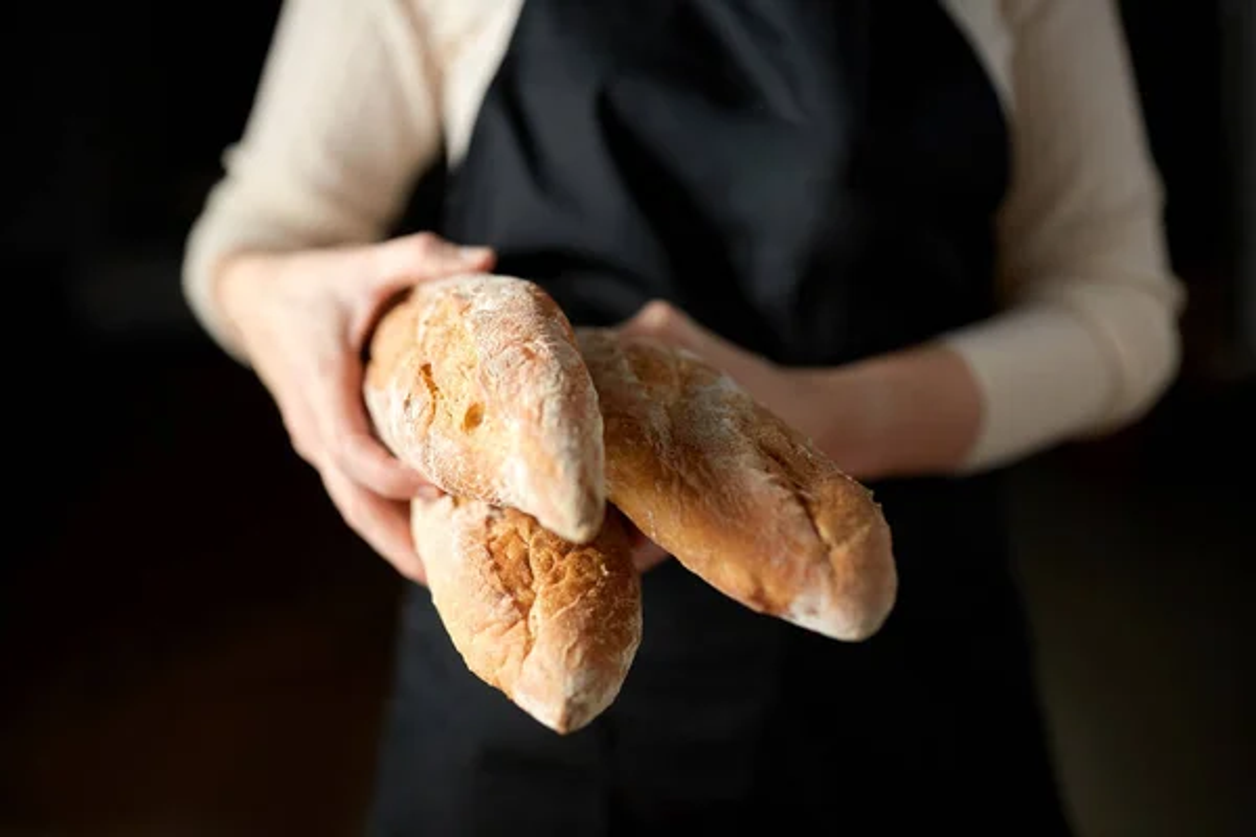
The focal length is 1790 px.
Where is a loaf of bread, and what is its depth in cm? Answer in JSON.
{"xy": [737, 492], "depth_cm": 86.4}
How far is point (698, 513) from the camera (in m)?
0.86
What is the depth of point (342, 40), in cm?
120.9
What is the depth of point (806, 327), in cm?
122.2
